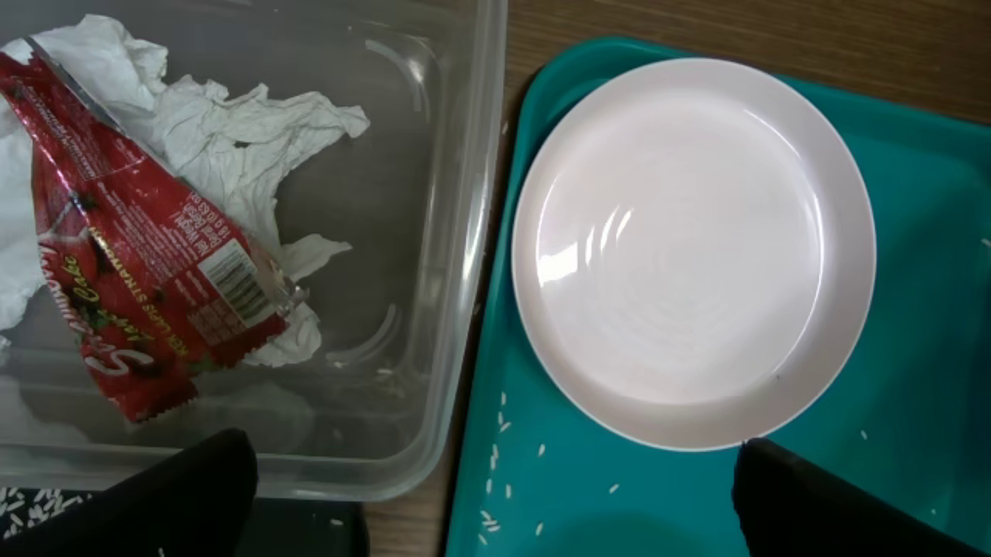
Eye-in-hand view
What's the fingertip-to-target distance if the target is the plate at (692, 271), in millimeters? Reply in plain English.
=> From the fingertips, the distance to the plate at (692, 271) comes to 198 mm.
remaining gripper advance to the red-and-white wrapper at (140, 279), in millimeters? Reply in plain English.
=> For the fingertips to be even with the red-and-white wrapper at (140, 279), the arm must advance 89 mm.
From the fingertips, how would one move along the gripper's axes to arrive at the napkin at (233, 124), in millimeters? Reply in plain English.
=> In the tool frame, the napkin at (233, 124) is offset from the fingertips by 101 mm left, 42 mm up and 128 mm forward.
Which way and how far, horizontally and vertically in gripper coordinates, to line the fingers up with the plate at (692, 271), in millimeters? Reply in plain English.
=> In the gripper's frame, pointing the fingers straight at the plate at (692, 271) calls for a shift of 102 mm right and 38 mm down.
